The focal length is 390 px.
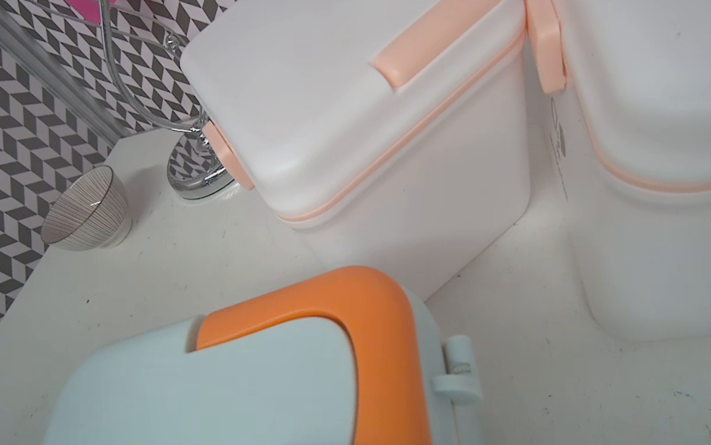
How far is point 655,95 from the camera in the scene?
4.75 inches

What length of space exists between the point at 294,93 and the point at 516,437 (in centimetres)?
20.2

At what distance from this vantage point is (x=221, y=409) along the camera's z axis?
107mm

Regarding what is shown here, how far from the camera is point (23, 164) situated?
1.977 feet

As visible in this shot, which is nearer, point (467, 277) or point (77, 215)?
point (467, 277)

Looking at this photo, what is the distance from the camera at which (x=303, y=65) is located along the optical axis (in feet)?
0.655

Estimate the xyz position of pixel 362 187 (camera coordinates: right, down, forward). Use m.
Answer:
(0.004, -0.014, 0.196)

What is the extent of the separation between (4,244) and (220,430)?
0.674 m

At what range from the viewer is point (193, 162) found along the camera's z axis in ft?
1.605

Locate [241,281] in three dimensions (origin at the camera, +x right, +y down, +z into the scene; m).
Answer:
(-0.106, 0.053, 0.360)

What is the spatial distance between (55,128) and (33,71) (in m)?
0.080

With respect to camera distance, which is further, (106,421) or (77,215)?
(77,215)

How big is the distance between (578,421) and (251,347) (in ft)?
0.605

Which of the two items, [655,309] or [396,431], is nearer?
[396,431]

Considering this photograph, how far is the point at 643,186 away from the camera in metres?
0.136

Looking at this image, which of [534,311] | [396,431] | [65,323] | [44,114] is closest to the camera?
[396,431]

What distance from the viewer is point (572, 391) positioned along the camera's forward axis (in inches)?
8.33

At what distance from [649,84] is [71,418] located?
22.9cm

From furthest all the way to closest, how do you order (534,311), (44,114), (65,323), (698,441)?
1. (44,114)
2. (65,323)
3. (534,311)
4. (698,441)

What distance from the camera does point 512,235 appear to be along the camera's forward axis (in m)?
0.280

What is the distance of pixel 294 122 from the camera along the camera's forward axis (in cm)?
17.6

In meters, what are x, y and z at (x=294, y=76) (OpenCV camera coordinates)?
(-0.029, -0.064, 0.197)

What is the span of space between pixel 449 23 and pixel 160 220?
41.5 centimetres
